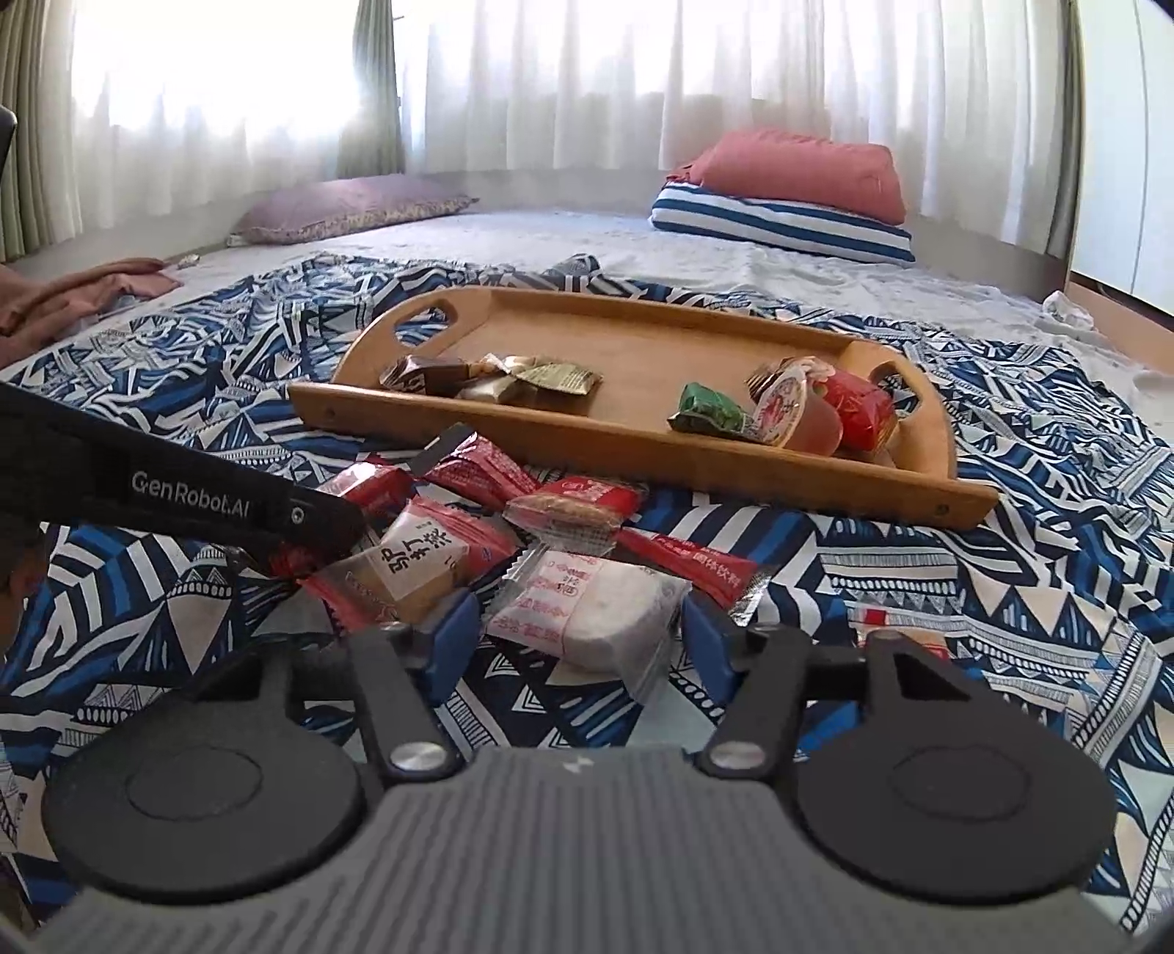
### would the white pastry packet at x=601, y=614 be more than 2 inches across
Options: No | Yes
No

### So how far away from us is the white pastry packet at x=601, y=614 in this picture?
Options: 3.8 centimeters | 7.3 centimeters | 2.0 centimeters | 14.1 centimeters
14.1 centimeters

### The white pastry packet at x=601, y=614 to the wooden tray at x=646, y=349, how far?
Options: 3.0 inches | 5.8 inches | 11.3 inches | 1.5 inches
11.3 inches

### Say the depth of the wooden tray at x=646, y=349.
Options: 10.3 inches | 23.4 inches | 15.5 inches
15.5 inches

